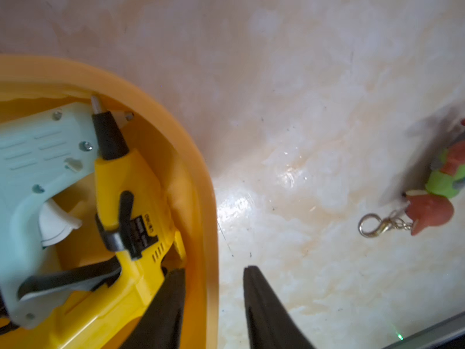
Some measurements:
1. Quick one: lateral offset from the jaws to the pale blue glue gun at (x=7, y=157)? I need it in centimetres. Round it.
10 cm left.
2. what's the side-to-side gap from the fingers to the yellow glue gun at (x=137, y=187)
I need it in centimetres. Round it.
4 cm left.
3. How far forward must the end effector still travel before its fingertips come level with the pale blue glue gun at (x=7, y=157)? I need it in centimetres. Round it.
2 cm.
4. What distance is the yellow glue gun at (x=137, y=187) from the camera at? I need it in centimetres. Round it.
11 cm.
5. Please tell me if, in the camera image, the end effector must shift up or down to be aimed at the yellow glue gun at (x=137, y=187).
Up.
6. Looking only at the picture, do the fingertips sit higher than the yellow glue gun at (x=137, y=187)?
No.
